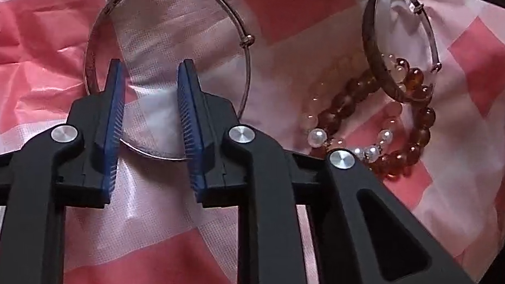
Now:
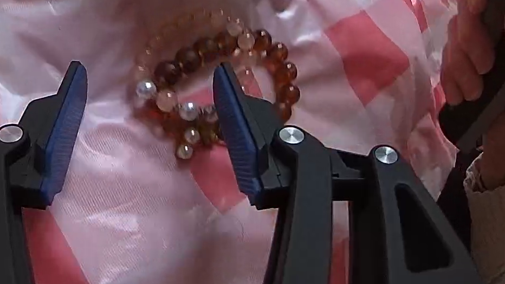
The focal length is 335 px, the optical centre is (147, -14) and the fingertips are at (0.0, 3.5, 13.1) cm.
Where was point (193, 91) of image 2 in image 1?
[346, 135]
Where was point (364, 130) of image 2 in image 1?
[483, 143]
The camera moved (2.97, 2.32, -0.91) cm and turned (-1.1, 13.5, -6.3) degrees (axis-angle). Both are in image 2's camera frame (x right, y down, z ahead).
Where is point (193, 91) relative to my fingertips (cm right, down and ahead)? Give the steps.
Same point in image 1: (346, 135)
Lens distortion: too large to triangulate
Depth by eye ≈ 13.9 cm
Right of the camera ≈ 2.0 cm
Down from the camera ≈ 4.5 cm
From the fingertips = (right, down, depth) - fingertips = (2.0, 4.5, 13.9) - (0.0, 3.5, 13.1) = (2.0, 1.0, 0.8) cm
Between the fingers? maybe
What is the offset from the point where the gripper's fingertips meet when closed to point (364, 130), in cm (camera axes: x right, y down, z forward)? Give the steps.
Same point in image 1: (483, 143)
Lens distortion: too large to triangulate
Depth by eye ≈ 15.0 cm
Right of the camera ≈ 12.5 cm
Down from the camera ≈ 8.3 cm
From the fingertips = (right, down, depth) - fingertips = (12.5, 8.3, 15.0) - (0.0, 3.5, 13.1) = (12.5, 4.8, 1.9) cm
Between the fingers? no
